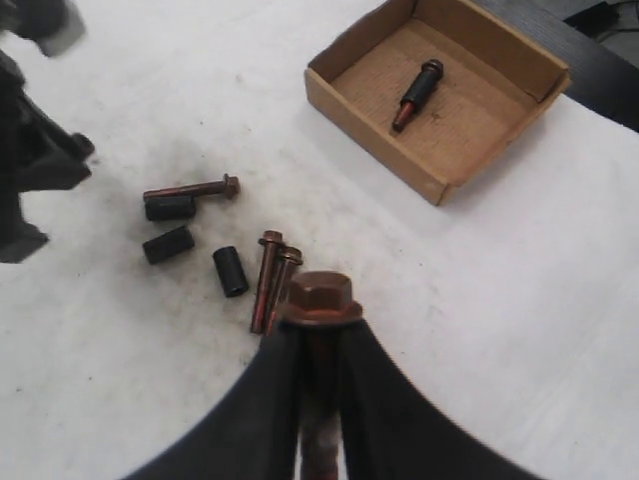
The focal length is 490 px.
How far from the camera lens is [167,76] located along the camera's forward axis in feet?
1.446

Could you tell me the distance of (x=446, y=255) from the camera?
14.82 inches

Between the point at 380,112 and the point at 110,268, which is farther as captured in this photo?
the point at 380,112

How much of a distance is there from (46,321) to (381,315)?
0.239 metres

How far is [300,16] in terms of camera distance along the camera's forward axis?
472 mm

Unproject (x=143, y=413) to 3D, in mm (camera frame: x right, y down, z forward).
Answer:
(-117, 130, 328)

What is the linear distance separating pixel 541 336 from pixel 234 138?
0.283 metres

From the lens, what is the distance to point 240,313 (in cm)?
35.6

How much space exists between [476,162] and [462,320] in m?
0.133

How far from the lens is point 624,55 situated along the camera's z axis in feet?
4.580

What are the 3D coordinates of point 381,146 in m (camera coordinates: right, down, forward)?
(0.049, -0.056, 0.387)

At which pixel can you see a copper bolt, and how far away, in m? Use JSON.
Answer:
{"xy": [319, 298], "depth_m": 0.110}

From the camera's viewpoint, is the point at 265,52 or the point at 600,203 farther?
the point at 265,52

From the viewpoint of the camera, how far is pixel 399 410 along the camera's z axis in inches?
3.06

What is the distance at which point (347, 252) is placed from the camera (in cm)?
37.7

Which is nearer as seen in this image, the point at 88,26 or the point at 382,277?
the point at 382,277

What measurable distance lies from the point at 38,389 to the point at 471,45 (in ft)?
1.448

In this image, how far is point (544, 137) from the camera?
421 millimetres

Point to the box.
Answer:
(369, 111)
